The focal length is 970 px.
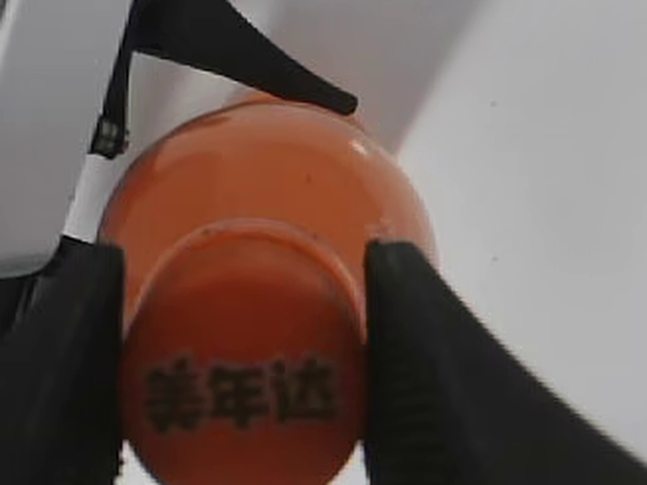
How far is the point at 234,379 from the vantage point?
0.11 m

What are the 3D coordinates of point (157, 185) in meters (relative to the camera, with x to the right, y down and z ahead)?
(-0.028, -0.010, 0.165)

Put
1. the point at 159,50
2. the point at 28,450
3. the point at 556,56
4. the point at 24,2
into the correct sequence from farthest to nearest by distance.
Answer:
the point at 556,56 > the point at 159,50 > the point at 24,2 > the point at 28,450

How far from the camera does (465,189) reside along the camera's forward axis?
350mm

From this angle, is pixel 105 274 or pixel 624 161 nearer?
pixel 105 274

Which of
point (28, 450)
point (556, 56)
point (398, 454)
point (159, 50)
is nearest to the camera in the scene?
point (28, 450)

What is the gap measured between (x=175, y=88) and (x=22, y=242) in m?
0.19

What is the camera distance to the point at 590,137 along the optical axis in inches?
13.61

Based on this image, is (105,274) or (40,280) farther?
(40,280)

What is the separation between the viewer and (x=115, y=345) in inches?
4.18

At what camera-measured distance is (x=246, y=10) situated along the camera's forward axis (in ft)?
1.12

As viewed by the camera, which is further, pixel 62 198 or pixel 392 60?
pixel 392 60

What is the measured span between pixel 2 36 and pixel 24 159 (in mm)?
20

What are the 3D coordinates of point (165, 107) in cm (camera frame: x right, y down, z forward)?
(-5.7, -4.8, 34.5)

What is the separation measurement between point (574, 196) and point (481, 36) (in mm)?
65

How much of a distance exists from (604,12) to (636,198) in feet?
0.22

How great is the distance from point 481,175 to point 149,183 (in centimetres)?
20.1

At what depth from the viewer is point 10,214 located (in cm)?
15.4

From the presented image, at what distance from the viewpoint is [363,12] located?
0.34 meters

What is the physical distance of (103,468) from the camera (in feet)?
0.34

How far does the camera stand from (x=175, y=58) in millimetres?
241

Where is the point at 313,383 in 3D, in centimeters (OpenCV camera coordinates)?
(-0.1, 1.6, 11.2)

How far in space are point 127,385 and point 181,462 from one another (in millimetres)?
10
